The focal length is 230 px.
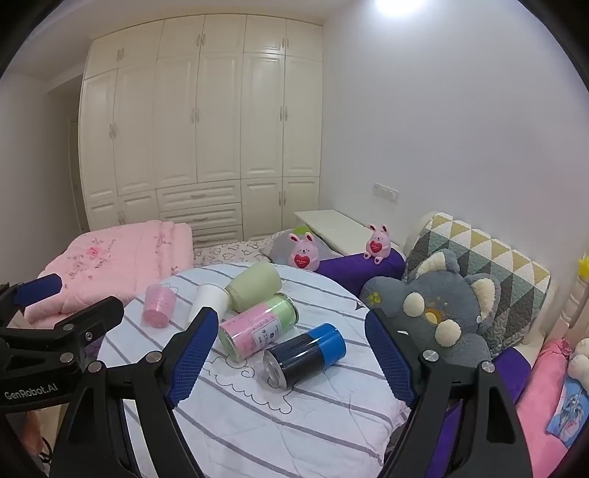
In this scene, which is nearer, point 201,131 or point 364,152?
point 364,152

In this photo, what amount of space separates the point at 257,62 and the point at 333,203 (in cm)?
154.5

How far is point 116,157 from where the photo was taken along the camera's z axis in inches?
57.06

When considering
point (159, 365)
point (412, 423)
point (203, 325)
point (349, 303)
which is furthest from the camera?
point (349, 303)

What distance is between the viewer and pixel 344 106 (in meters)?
1.587

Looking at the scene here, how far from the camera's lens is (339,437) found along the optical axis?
0.213 m

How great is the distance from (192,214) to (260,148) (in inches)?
33.74

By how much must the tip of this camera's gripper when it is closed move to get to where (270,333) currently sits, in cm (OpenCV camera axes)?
(-3.4, 9.4, 21.8)

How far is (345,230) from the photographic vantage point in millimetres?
1586

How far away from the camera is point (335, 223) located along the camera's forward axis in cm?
171.0

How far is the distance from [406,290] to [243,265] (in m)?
0.628

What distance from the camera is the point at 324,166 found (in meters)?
2.077

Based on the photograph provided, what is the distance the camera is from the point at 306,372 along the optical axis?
0.928 feet

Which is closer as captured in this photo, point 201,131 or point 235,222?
point 201,131

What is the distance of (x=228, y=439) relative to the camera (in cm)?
20.6

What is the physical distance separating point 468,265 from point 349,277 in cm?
50.0

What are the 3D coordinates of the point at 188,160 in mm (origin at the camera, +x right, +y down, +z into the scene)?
(-885, -804, 1726)

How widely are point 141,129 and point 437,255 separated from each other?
7.429 feet

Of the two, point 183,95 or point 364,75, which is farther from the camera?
point 183,95

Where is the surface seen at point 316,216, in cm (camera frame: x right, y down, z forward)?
(21.2, -29.2, 184.8)

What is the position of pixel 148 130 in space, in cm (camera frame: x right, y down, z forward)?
(-122.0, -105.1, 147.5)

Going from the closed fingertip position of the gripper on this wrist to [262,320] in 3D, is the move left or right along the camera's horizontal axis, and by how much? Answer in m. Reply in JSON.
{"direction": "left", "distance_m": 0.045}

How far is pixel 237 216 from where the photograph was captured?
2.095m

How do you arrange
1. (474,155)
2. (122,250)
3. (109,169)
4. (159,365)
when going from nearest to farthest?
(159,365)
(474,155)
(122,250)
(109,169)

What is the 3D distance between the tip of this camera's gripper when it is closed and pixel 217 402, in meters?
0.242

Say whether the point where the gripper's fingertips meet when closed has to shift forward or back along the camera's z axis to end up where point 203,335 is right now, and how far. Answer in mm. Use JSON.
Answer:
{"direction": "back", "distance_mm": 33}

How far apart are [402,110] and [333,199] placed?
106.7 centimetres
